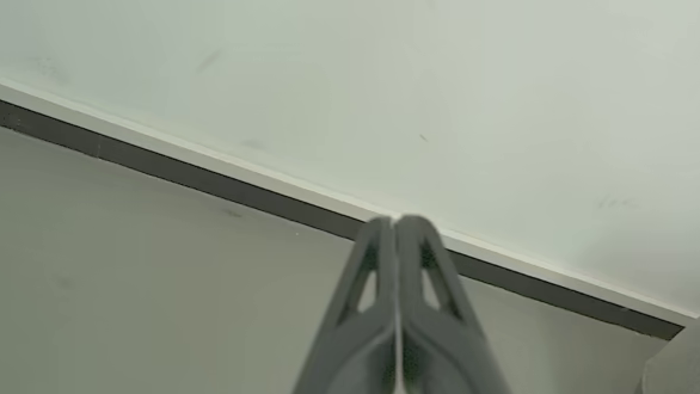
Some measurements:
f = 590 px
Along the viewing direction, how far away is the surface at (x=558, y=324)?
Approximately 88.5 cm.
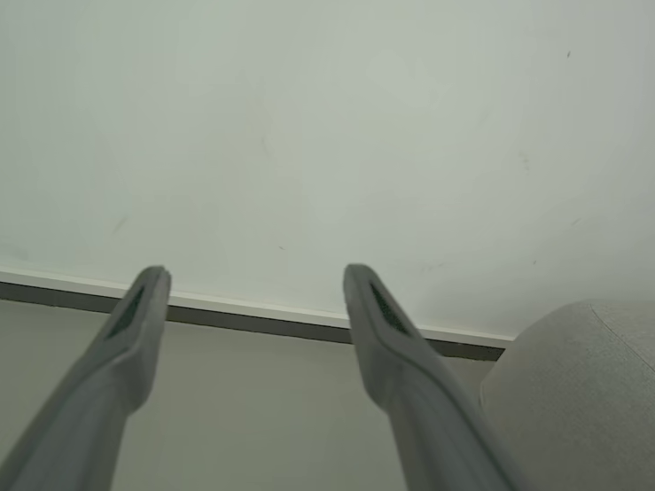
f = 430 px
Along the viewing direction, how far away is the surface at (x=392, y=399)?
Approximately 8.2 cm.
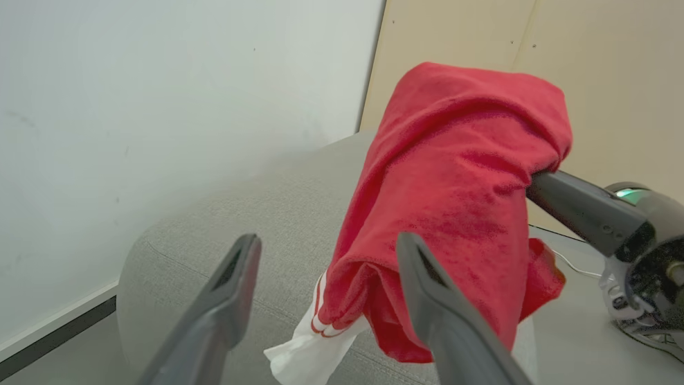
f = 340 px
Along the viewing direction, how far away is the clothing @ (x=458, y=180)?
Approximately 16.1 cm.
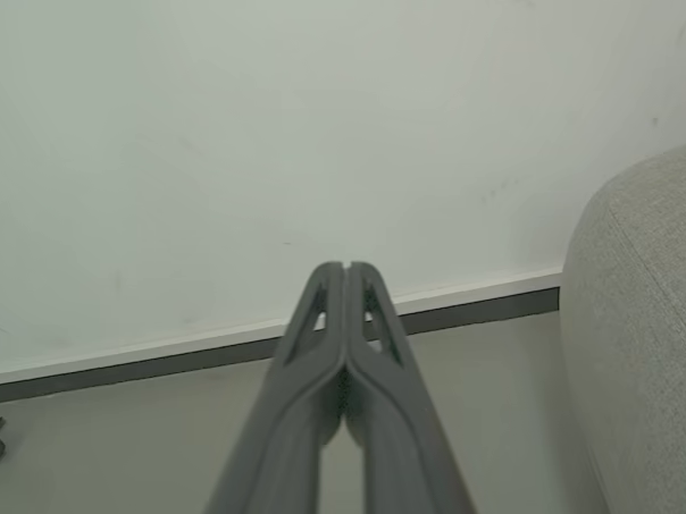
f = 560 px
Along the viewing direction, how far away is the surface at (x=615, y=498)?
Approximately 37.5 cm.
